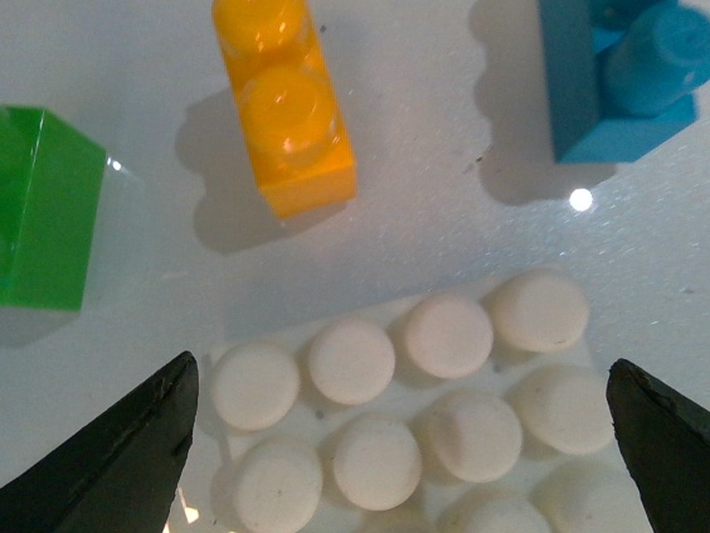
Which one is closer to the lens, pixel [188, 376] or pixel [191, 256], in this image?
Pixel [188, 376], by the look of it.
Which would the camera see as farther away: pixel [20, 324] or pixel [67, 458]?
My answer is pixel [20, 324].
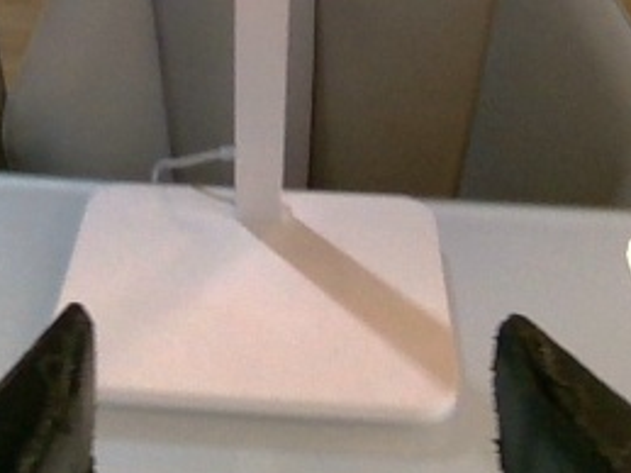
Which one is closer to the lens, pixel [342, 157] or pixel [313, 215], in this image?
Pixel [313, 215], by the look of it.
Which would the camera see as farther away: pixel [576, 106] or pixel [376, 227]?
My answer is pixel [576, 106].
